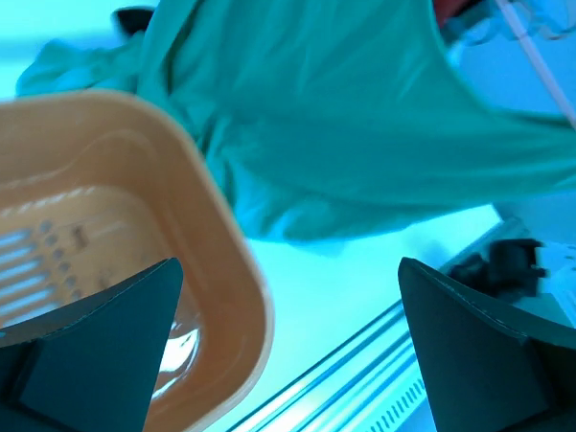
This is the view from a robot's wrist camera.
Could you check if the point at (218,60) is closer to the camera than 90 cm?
yes

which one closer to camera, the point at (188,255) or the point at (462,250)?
point at (188,255)

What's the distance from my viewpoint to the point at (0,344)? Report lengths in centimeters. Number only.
6.7

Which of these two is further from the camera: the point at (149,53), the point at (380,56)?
point at (149,53)

